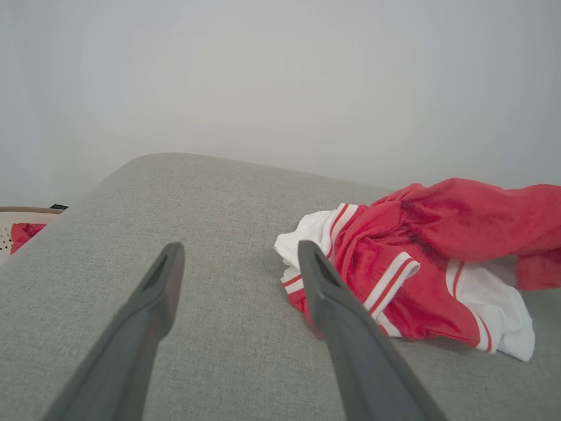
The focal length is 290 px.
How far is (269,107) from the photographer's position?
0.643m

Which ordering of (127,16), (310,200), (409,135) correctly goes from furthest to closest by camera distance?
(409,135)
(127,16)
(310,200)

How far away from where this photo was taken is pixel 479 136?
0.673m

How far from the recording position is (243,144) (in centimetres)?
69.6

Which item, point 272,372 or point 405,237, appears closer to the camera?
point 272,372

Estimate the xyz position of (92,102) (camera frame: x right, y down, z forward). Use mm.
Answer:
(-464, -267, 643)

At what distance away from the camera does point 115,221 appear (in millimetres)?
320

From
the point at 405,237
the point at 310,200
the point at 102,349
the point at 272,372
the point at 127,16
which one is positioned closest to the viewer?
the point at 102,349

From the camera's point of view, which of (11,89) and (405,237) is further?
(11,89)

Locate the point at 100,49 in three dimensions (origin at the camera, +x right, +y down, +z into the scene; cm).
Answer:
(-39.8, -35.7, 57.2)

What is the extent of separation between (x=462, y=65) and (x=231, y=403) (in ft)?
2.279

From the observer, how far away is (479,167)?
0.717 metres

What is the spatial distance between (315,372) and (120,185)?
0.354 metres

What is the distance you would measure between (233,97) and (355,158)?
12.64 inches

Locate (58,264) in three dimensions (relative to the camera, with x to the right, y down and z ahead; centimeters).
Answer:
(-21.8, 5.3, 25.6)

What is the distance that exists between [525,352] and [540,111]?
1.963ft

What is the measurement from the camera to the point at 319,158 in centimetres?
71.3

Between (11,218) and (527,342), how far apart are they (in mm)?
963

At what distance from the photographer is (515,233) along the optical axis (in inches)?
10.82

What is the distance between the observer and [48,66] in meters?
0.591

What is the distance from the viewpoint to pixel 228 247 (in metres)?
0.307

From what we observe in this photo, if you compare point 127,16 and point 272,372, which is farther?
point 127,16

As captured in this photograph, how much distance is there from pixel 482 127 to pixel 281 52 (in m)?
0.467
